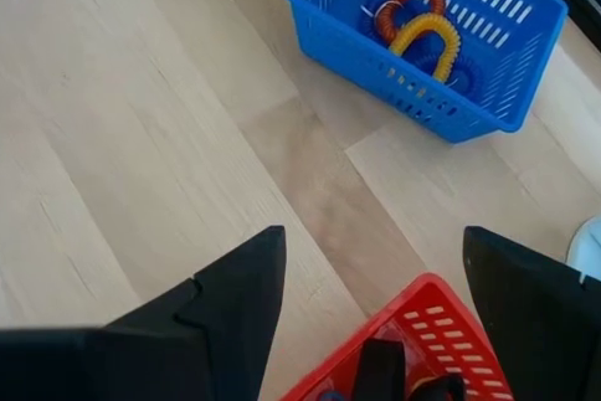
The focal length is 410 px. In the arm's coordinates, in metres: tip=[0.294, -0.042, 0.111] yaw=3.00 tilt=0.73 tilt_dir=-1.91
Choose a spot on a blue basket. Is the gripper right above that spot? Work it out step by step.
Blue basket: pixel (425, 35)
Where the gripper would land: (321, 285)
Gap right in the picture: about 0.063 m
Gap up in the picture: about 0.160 m
Picture right, in the arm's axes = (cos(yaw), sin(yaw)) = (cos(3.00), sin(3.00)) = (-0.990, 0.141)
Picture up, in the arm's axes = (-sin(yaw), cos(yaw)) = (-0.141, -0.990)
Move = gap right * picture right + gap up * picture up = 0.063 * (-0.990, 0.141) + 0.160 * (-0.141, -0.990) = (-0.085, -0.150) m
New position = tip + move = (0.294, -0.042) + (-0.085, -0.150) = (0.209, -0.192) m
Length of the move = sqrt((-0.085)^2 + (-0.150)^2) = 0.172 m
Lined up (within 0.02 m)? 0.172 >= 0.02, so no
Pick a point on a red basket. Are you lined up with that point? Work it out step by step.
Red basket: pixel (412, 339)
Where the gripper would land: (321, 285)
Gap right in the picture: about 0.051 m
Gap up in the picture: about -0.028 m
Picture right, in the arm's axes = (cos(yaw), sin(yaw)) = (cos(3.00), sin(3.00)) = (-0.990, 0.141)
Picture up, in the arm's axes = (-sin(yaw), cos(yaw)) = (-0.141, -0.990)
Move = gap right * picture right + gap up * picture up = 0.051 * (-0.990, 0.141) + (-0.028) * (-0.141, -0.990) = (-0.047, 0.035) m
New position = tip + move = (0.294, -0.042) + (-0.047, 0.035) = (0.247, -0.007) m
Length of the move = sqrt((-0.047)^2 + 0.035^2) = 0.059 m
Lined up (within 0.02 m)? 0.059 >= 0.02, so no
